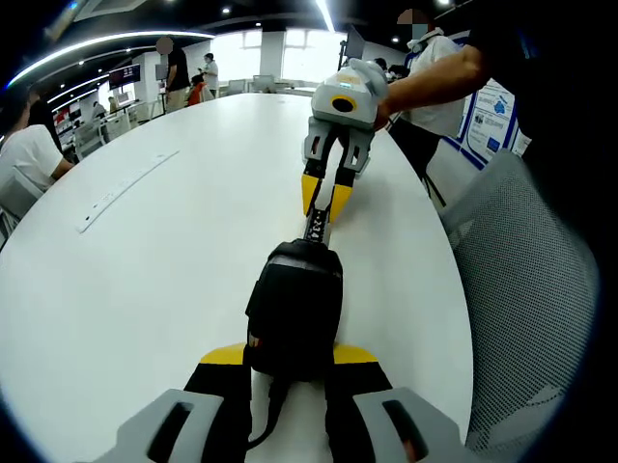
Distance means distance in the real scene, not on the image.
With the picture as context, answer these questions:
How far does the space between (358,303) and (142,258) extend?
0.819ft

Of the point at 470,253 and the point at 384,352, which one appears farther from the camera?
the point at 470,253

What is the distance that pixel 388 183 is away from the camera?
367 millimetres

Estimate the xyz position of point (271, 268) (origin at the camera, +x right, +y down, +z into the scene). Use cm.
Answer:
(-1.4, 1.2, 10.1)

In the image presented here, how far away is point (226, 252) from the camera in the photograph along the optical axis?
0.708 ft

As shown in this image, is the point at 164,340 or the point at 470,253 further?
the point at 470,253

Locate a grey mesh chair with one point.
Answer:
[526,280]

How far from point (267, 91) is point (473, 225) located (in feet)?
13.380

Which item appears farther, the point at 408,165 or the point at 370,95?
the point at 408,165

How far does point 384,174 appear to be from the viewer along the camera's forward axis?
395mm

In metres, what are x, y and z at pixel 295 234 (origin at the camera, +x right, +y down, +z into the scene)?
(-0.004, -0.012, 0.243)

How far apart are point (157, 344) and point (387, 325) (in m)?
0.216

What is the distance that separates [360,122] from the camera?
0.671 ft

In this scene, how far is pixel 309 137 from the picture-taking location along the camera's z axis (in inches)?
9.55

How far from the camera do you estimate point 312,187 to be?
0.250 m

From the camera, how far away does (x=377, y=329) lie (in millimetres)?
171

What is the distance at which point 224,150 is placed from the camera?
1.317 ft

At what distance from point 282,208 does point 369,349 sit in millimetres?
203
